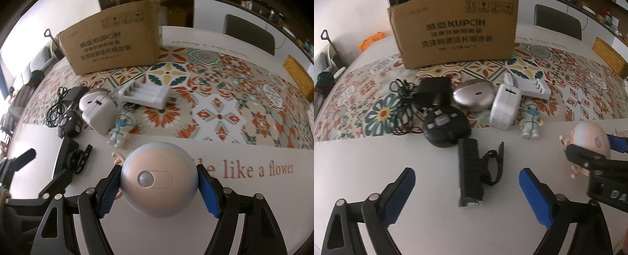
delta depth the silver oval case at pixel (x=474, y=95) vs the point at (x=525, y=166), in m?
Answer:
It's 0.025 meters farther away.
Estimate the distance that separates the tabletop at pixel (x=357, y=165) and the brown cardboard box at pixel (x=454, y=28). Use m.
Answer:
Approximately 0.275 meters.
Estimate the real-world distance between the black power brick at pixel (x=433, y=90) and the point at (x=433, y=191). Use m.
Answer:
The distance is about 0.130 meters.
